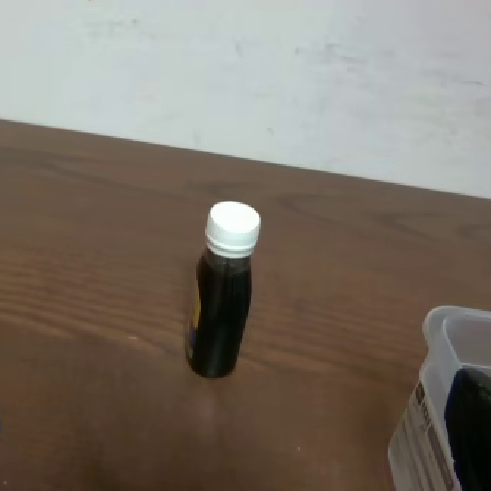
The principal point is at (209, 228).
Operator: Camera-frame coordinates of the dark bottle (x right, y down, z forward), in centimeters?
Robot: (0.8, 2.5, 27.0)
